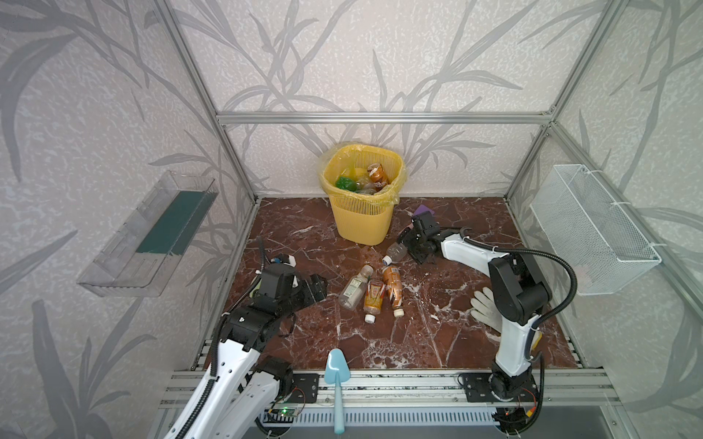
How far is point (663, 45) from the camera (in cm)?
62.9
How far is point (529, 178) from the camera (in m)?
1.148
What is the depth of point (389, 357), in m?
0.809
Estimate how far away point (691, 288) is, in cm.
55.1
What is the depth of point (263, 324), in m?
0.498
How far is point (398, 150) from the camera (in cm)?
110.9
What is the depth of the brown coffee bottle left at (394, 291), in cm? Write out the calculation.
Opposite edges: (390, 265), (398, 317)
Physical size ≈ 16.9 cm
Apparent size = √((398 − 390)² + (317 − 265)²) = 53 px
Focal length ≈ 270 px
Distance from the camera = focal length × physical size / apparent size = 270 × 16.9 / 53 = 86.1 cm
